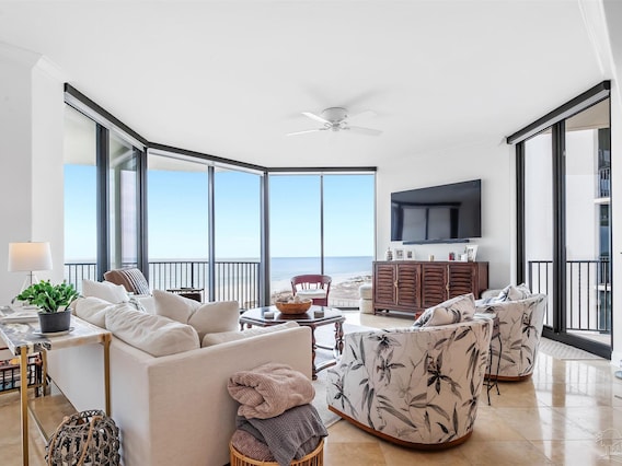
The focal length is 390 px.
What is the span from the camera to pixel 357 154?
257 inches

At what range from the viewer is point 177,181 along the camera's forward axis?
25.1 ft

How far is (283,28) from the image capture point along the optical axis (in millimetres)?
2715

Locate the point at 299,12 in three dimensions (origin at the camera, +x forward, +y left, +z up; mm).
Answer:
(2525, 74, 1412)

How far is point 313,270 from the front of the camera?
1435cm

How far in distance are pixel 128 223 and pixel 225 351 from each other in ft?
13.3

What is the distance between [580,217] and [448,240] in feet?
6.47

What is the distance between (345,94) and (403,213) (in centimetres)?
338

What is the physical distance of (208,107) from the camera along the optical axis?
4308 mm

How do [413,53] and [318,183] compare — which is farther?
[318,183]

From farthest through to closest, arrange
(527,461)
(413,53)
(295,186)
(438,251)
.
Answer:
(295,186)
(438,251)
(413,53)
(527,461)

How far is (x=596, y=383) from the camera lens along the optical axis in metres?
3.25

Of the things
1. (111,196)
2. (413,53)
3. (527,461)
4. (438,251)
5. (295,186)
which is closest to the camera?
(527,461)

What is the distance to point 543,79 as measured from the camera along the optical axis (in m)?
3.63

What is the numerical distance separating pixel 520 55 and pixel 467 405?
267 cm

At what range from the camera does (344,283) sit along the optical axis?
530 inches

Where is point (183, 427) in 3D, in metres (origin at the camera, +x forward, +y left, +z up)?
(1.72, 0.56, -0.85)

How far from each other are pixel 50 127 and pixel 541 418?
443 cm

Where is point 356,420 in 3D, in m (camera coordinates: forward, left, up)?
(2.45, -0.28, -1.17)

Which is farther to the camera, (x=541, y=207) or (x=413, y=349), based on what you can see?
(x=541, y=207)

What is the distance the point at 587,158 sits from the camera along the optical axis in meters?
4.41

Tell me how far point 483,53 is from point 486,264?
3.47 meters

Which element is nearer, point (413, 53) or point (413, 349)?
point (413, 349)
